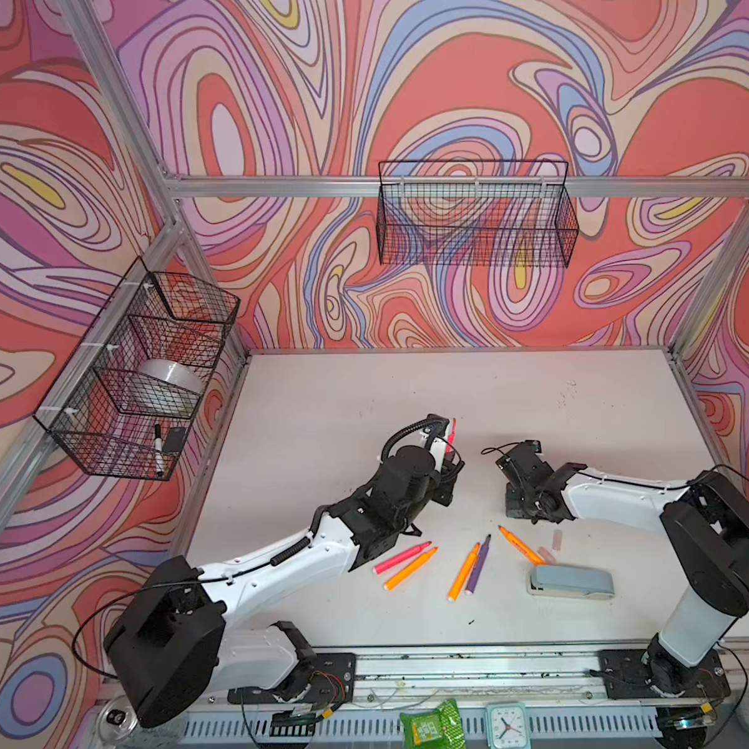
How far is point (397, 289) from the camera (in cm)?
114.5
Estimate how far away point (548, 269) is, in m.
1.118
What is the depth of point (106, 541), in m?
0.762
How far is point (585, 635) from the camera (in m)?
0.801
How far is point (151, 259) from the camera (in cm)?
86.2
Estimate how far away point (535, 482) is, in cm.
74.1
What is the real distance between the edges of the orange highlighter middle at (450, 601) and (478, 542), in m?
0.120
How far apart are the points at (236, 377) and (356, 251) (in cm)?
48.4
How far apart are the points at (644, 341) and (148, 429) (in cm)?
121.0
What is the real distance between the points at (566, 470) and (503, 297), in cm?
59.8
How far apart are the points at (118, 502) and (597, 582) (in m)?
0.852
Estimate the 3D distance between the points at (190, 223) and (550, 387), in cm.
91.6
